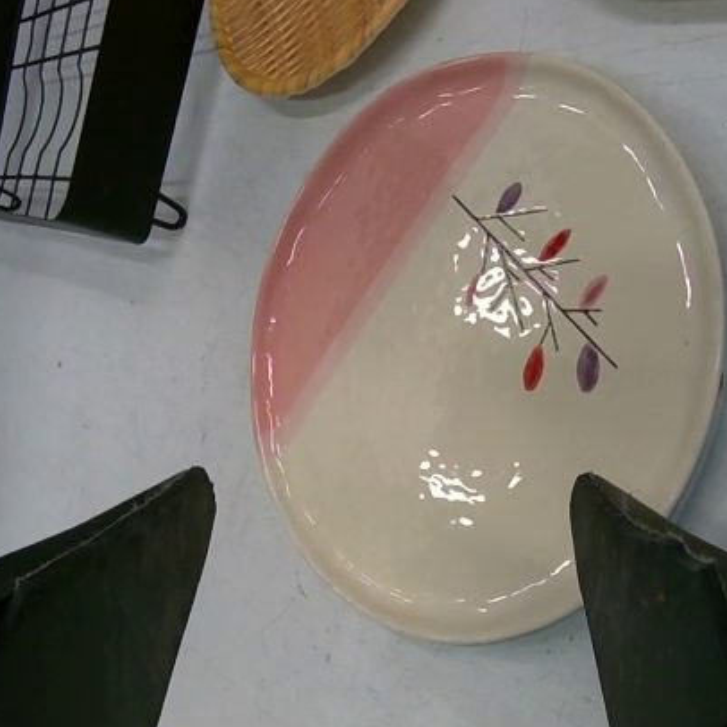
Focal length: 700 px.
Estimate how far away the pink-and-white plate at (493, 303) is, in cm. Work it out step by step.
Real size ≈ 20.3 cm
Edge pixels: (487, 56), (487, 640)
Size in pixels = 640 - 56 = 584 px
Distance = focal length × real size / size in pixels = 700 × 20.3 / 584 = 24.3 cm
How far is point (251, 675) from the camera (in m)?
0.342
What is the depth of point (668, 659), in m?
0.092
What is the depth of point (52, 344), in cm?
52.9
